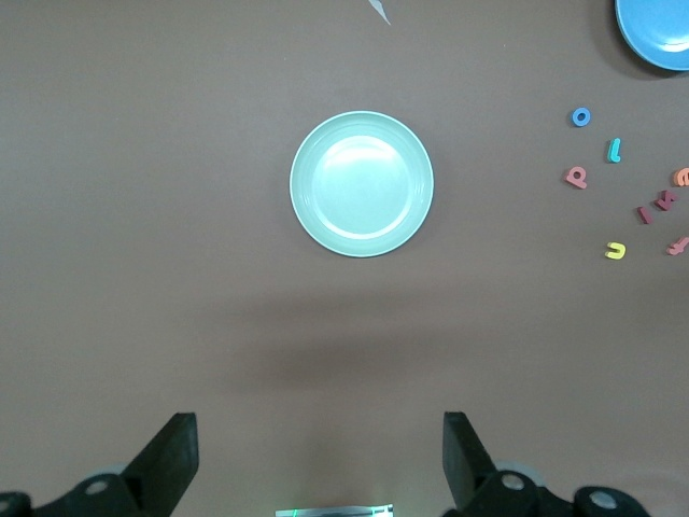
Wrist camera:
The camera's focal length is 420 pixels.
1. Point to the green plate, then give the depth in metres.
x=362, y=184, 0.593 m
2. Measure the straight-line distance from the spot at pixel x=180, y=316 to the spot at pixel x=664, y=402. Reply in plain English.
Best guess: 0.776 m.
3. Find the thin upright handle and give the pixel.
I can't spot any thin upright handle.
